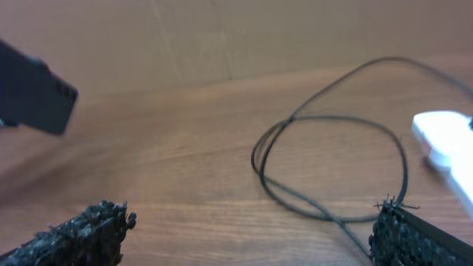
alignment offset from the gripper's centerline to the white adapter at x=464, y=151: Right: 21.7 centimeters / down: 6.8 centimeters.
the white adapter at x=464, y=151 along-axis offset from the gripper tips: 15.8 centimeters.
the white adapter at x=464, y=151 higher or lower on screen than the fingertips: Higher.
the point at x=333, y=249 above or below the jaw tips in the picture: Below.
